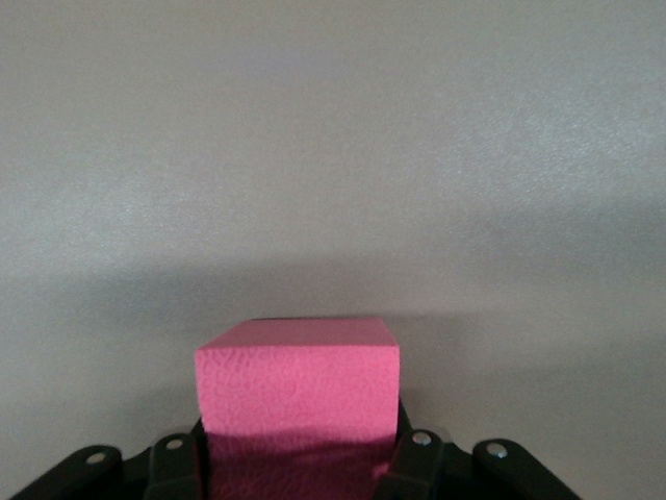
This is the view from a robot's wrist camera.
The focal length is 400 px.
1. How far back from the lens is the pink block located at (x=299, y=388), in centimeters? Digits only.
11.6
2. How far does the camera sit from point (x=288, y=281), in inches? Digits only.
6.8
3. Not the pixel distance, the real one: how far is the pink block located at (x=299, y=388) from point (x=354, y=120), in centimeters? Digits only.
10.7
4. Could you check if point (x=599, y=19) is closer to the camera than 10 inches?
Yes.
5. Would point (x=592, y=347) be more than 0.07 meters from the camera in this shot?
Yes.
